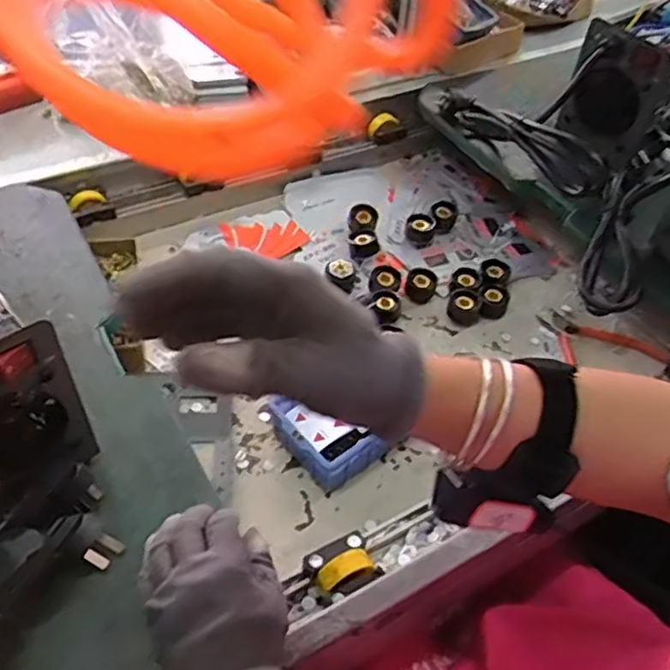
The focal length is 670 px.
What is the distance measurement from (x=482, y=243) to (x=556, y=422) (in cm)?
59.6

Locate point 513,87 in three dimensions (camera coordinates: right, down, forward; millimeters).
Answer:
(290, -401, 1092)

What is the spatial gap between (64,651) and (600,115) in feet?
2.787

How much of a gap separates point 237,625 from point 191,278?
238 millimetres

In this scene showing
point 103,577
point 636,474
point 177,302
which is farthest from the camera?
point 103,577

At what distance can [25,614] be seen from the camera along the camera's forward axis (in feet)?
1.528

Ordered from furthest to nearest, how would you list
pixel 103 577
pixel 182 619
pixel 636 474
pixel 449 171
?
pixel 449 171 → pixel 103 577 → pixel 182 619 → pixel 636 474

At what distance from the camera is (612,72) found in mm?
824

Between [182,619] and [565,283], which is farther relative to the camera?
[565,283]

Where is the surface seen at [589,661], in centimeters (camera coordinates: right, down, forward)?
(22.3, 28.7, 59.2)

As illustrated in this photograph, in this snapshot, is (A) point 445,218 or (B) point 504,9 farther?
(B) point 504,9

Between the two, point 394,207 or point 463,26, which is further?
point 463,26

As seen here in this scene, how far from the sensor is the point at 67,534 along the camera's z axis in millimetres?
475

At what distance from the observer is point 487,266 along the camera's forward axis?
0.859 m

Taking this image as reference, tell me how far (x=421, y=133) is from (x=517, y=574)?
0.654 m

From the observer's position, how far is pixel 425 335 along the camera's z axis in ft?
2.639

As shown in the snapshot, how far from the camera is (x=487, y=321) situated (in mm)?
813

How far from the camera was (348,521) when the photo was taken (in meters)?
0.621

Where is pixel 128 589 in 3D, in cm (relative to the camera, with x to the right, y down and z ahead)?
(-14.7, 18.1, 48.0)

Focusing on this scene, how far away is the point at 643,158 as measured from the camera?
0.893 meters

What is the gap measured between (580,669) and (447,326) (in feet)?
1.263

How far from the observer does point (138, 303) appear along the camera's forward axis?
0.303 metres

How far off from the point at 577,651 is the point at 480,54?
0.924m
